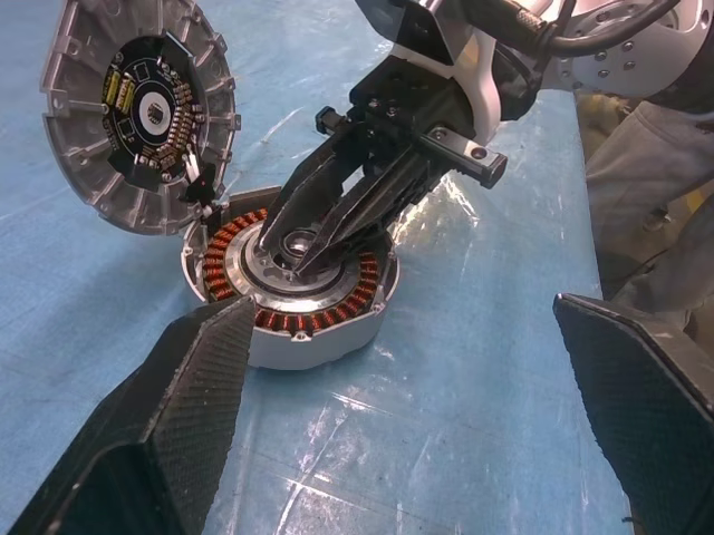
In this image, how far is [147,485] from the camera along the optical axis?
6.0 cm

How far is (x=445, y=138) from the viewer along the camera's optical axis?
180mm

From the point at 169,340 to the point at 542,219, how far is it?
273mm

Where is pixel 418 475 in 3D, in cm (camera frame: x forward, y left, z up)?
(16.8, -2.2, -7.8)

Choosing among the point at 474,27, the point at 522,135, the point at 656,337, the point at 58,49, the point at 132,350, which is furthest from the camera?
the point at 522,135

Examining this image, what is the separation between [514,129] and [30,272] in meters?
0.35

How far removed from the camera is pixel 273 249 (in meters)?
0.19

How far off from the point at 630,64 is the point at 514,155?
12.6 centimetres

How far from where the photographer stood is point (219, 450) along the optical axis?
0.08m

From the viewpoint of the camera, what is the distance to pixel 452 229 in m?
0.27

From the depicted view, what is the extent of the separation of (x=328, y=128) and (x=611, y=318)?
0.16 metres

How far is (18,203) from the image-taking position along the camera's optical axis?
0.23 meters

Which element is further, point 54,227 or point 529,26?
point 54,227

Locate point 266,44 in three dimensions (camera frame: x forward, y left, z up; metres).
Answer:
(0.401, 0.087, 0.209)

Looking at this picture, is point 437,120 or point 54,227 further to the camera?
point 54,227

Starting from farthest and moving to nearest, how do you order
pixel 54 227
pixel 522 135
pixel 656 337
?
pixel 522 135
pixel 54 227
pixel 656 337

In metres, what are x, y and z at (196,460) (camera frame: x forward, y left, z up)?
(0.071, 0.027, -0.031)

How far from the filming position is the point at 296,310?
17.5 centimetres

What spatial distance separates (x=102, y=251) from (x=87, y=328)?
0.05 m

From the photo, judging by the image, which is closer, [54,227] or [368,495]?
[368,495]

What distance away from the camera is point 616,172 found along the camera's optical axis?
0.82 m

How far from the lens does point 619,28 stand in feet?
0.45

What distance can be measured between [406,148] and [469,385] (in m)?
0.11
